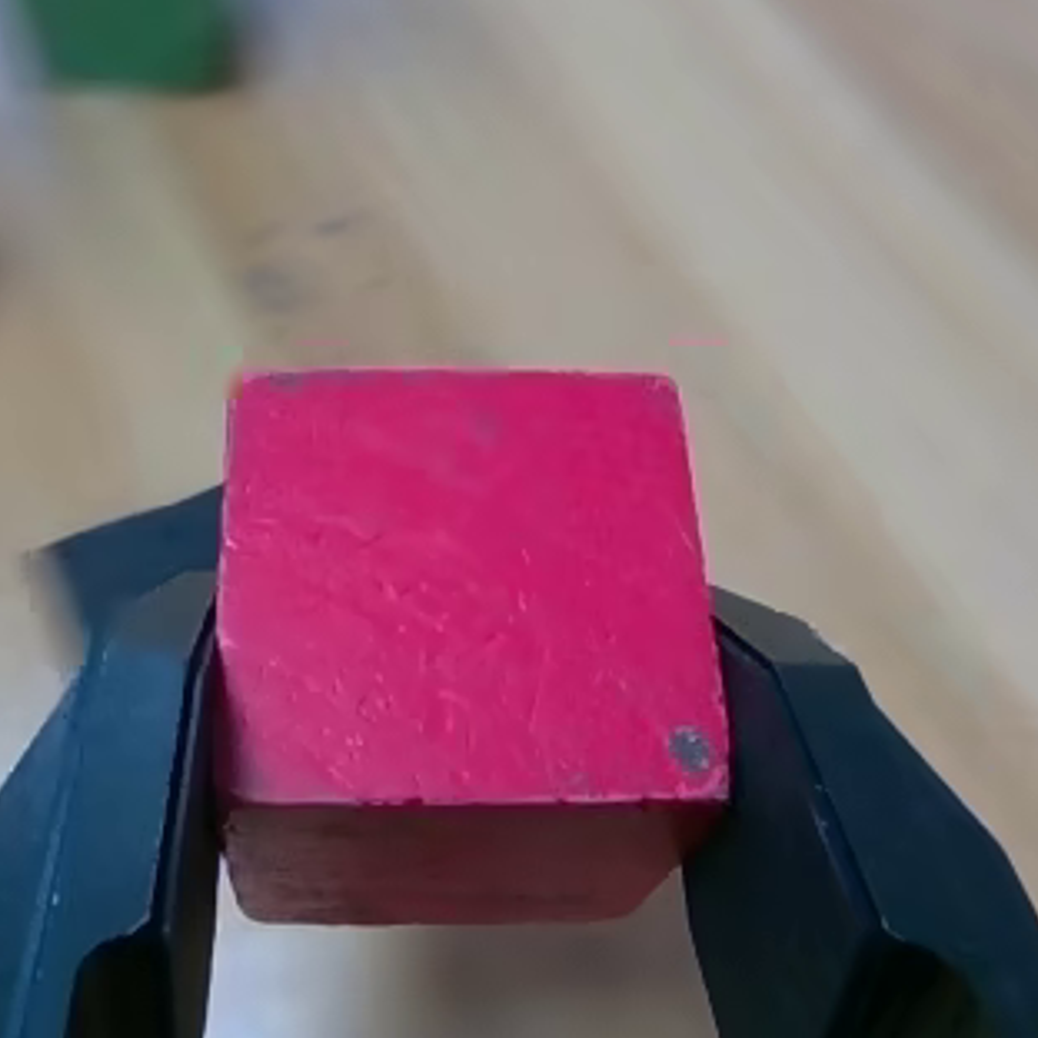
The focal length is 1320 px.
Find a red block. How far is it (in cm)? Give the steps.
Position in the image: (470, 733)
Edge pixels: (221, 647), (713, 647)
Size in pixels = 713 - 221 = 492 px
True size ≈ 4.0 cm
Distance from the camera = focal length * true size / size in pixels = 1320 * 4.0 / 492 = 10.7 cm
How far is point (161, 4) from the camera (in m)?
0.252
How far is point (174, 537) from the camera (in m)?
0.212
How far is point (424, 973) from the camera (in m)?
0.173
